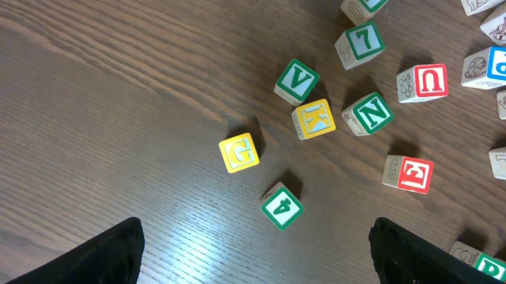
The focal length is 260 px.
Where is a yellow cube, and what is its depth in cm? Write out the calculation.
Location: (238, 149)
Endpoints: (223, 158), (254, 147)
Span in the image = sqrt((254 - 223)^2 + (158 - 147)^2) = 33 px
Actual span: about 3.0 cm
Depth = focal length * actual span / span in the image = 260 * 3.0 / 33 = 23.6 cm
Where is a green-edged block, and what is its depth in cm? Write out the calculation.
Location: (281, 208)
Endpoints: (270, 220), (294, 197)
Span in the image = sqrt((294 - 270)^2 + (220 - 197)^2) = 33 px
Actual span: about 3.0 cm
Depth = focal length * actual span / span in the image = 260 * 3.0 / 33 = 23.6 cm
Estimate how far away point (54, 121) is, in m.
0.263
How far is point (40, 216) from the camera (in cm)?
26.1
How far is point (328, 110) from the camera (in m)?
0.233
